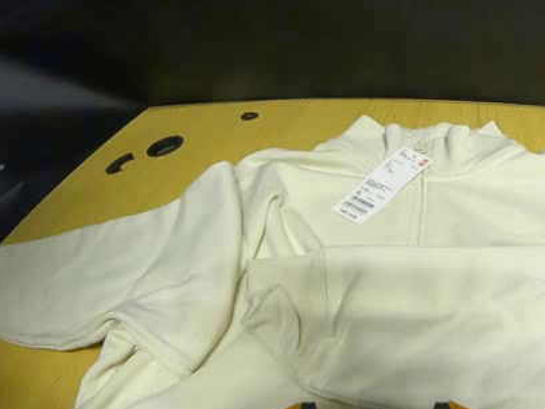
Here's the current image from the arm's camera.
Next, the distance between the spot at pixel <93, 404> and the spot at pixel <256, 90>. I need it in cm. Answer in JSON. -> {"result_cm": 50}
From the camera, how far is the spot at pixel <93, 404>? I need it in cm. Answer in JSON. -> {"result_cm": 26}
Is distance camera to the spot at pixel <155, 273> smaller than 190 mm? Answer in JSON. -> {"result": false}
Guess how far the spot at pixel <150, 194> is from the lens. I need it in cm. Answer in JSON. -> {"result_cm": 51}
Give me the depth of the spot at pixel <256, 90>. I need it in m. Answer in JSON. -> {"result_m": 0.61}
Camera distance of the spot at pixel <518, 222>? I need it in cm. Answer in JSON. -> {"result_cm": 32}
